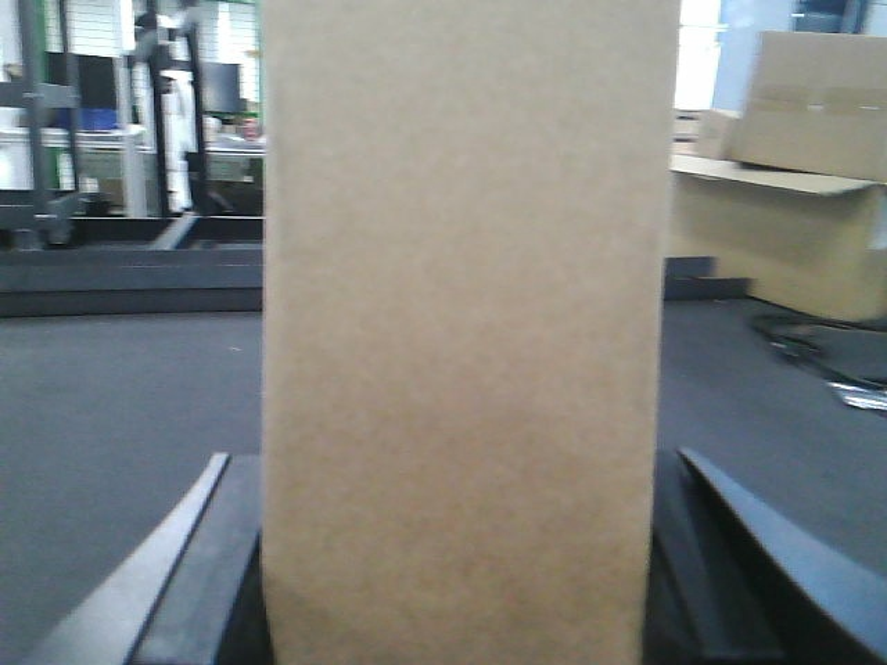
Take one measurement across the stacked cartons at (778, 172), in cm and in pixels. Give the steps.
True span ≈ 47.5 cm
Opposite edges: (778, 33), (778, 302)
Span in the image = 302 − 33 = 269 px
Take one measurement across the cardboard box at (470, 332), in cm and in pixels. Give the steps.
True span ≈ 4.9 cm
Opposite edges: (264, 332), (659, 332)
Span in the image = 659 − 264 = 395 px
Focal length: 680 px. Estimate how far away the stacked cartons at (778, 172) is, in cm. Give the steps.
Depth = focal length × true span ÷ span in the image = 680 × 47.5 ÷ 269 = 120.1 cm
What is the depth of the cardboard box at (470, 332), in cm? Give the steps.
Depth = focal length × true span ÷ span in the image = 680 × 4.9 ÷ 395 = 8.4 cm
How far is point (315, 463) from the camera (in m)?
0.086
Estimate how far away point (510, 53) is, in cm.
8.2
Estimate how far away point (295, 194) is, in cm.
8.3
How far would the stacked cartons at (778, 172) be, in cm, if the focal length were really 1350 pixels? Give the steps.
Depth = focal length × true span ÷ span in the image = 1350 × 47.5 ÷ 269 = 238.4 cm
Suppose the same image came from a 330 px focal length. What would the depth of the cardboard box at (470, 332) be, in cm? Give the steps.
Depth = focal length × true span ÷ span in the image = 330 × 4.9 ÷ 395 = 4.1 cm
